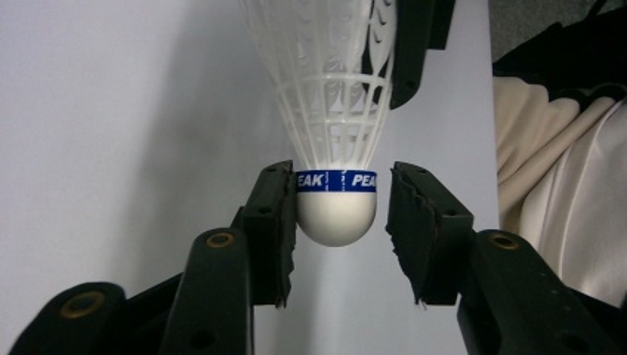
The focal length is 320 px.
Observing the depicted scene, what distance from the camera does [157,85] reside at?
19.6 cm

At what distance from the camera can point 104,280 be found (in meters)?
0.165

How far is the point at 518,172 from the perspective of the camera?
249 millimetres

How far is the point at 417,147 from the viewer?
19.3 cm

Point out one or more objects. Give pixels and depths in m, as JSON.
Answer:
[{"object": "white plastic shuttlecock", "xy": [336, 111], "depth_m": 0.085}]

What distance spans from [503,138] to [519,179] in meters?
0.036

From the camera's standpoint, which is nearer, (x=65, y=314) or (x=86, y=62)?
(x=65, y=314)

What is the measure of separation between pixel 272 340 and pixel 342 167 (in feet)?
0.379

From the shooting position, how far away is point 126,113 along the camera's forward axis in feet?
0.624

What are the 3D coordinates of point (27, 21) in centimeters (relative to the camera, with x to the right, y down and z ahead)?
(-18.3, -10.0, 20.4)

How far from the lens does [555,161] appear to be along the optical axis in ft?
0.816

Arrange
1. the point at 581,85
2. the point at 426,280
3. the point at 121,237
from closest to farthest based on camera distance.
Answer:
the point at 426,280 → the point at 121,237 → the point at 581,85

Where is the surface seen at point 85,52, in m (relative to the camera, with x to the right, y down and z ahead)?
(-0.144, -0.079, 0.200)

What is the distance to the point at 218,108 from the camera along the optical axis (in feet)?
0.635

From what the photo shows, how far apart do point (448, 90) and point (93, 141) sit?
21.8cm

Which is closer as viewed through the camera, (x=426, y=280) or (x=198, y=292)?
(x=198, y=292)

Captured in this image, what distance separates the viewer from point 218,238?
72 mm

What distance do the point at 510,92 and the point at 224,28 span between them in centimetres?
23.7
